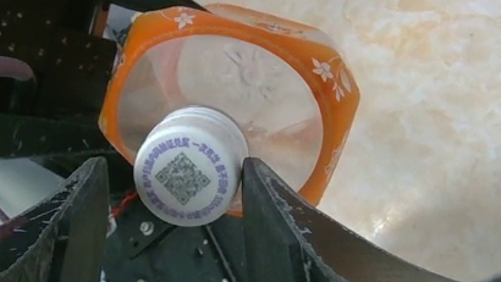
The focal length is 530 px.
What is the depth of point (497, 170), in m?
0.363
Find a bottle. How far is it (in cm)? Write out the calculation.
Pixel: (230, 89)
Endpoints: (109, 87), (338, 152)
Size in pixels = √((338 − 109)² + (152 − 87)²) = 238 px
Real size ≈ 9.0 cm
Depth = focal length × real size / size in pixels = 530 × 9.0 / 238 = 20.0 cm
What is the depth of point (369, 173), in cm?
42.0
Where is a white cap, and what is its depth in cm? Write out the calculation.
Pixel: (191, 154)
Endpoints: (170, 223), (208, 108)
Size in pixels = √((208 − 170)² + (223 − 108)²) = 121 px
Real size ≈ 3.4 cm
Depth = focal length × real size / size in pixels = 530 × 3.4 / 121 = 14.9 cm
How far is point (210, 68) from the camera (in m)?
0.194
